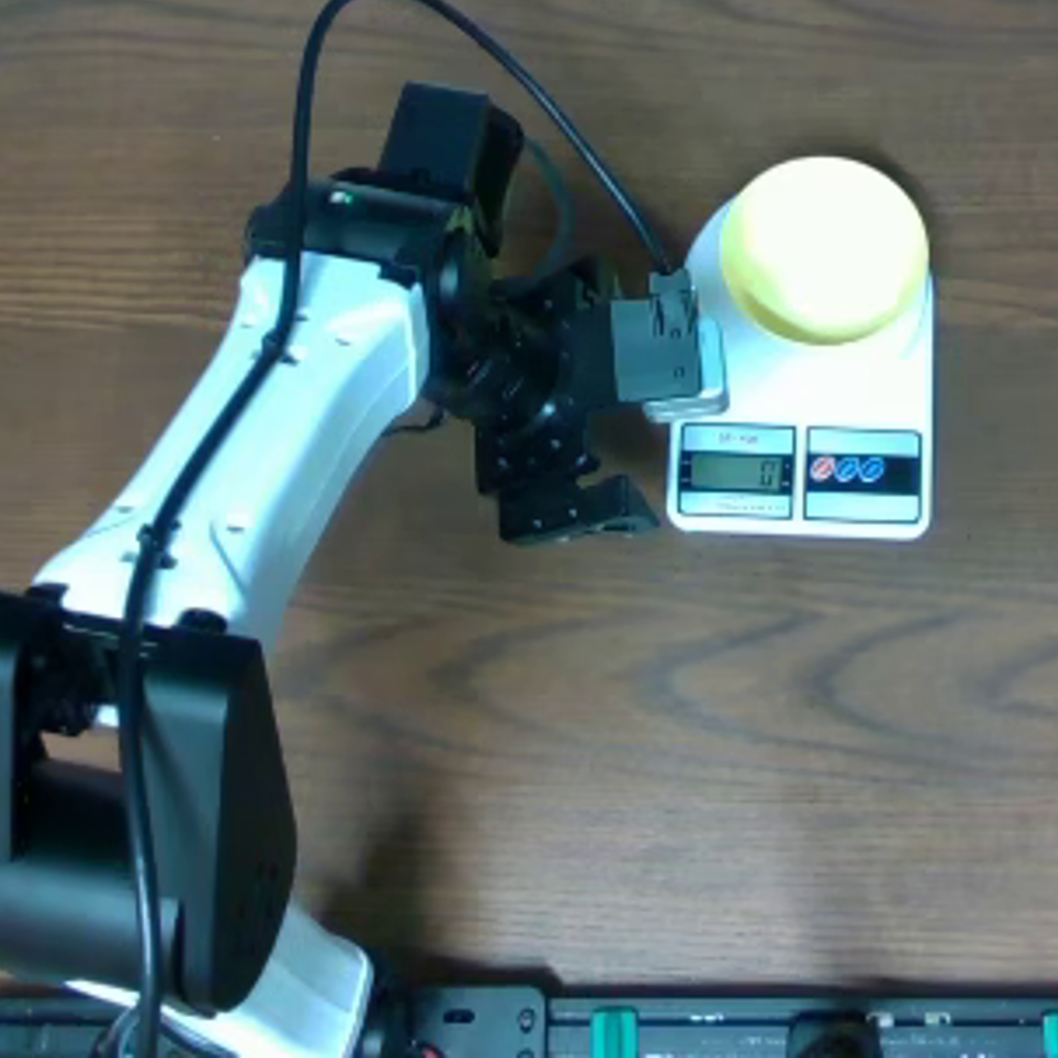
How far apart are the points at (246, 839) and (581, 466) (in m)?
0.298
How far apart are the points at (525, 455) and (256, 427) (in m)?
0.245
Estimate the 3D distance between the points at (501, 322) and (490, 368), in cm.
2.6
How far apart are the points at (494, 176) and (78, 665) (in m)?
0.307
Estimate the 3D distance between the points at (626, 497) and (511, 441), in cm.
6.1
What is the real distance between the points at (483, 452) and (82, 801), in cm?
32.1
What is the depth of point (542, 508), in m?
0.763
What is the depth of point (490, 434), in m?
0.768
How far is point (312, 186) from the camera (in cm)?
62.0
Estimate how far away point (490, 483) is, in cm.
75.9
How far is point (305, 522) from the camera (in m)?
0.529
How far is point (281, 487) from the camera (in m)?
0.505
